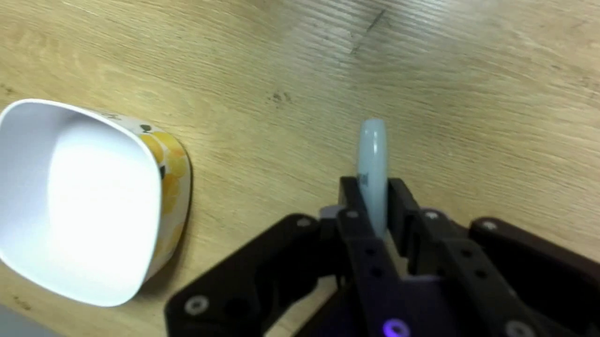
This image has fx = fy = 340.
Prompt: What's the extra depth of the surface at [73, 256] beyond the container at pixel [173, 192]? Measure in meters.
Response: 0.067 metres

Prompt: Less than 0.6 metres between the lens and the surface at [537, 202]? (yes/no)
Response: yes

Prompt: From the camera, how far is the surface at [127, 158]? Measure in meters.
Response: 0.351 metres

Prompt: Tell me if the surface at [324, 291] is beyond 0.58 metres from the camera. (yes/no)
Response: no

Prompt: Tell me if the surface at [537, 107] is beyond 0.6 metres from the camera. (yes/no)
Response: no

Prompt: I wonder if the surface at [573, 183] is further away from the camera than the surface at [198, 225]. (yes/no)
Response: no

